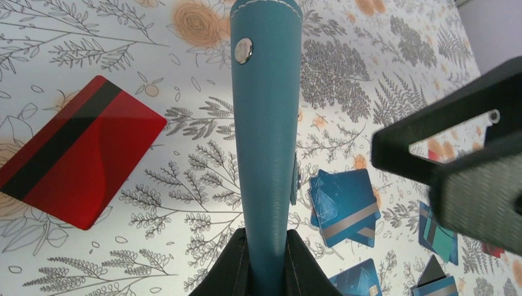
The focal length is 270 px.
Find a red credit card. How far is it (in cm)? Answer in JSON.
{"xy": [68, 171], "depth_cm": 15.4}
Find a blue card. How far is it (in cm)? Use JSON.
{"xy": [356, 282], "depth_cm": 24.4}
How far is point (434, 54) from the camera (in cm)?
47.3
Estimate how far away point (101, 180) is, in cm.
16.1
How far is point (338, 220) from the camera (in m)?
0.251
